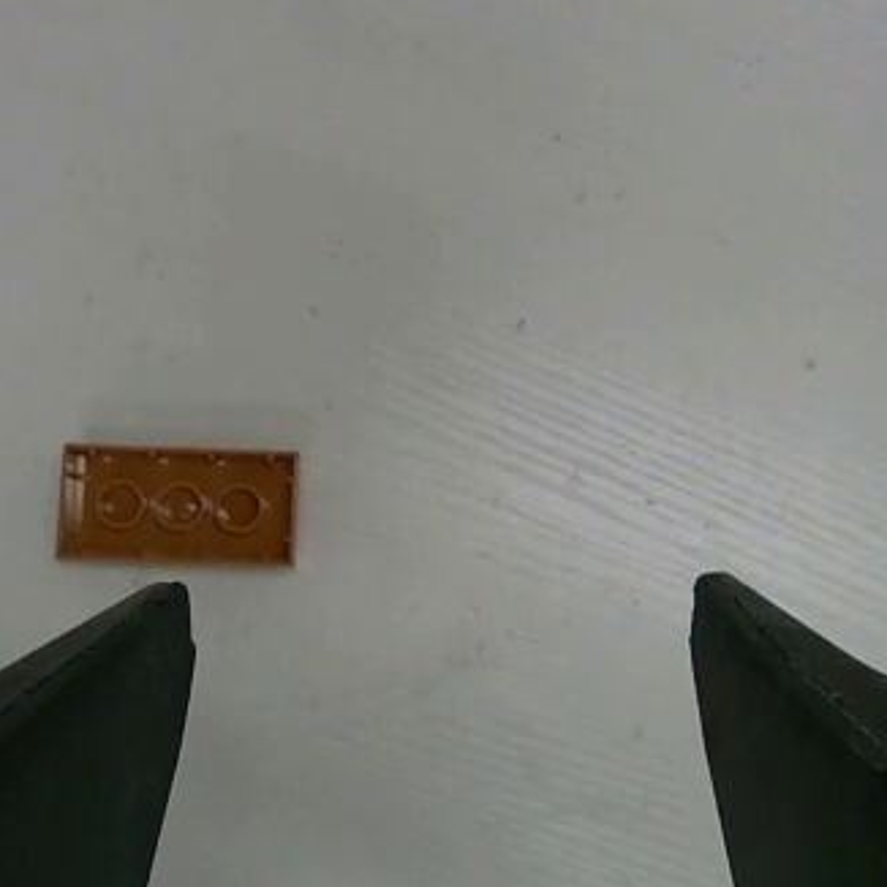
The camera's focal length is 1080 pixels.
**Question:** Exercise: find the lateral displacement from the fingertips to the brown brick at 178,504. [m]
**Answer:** Roughly 0.077 meters left for the brown brick at 178,504.

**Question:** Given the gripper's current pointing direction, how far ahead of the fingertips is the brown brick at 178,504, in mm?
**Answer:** About 100 millimeters.

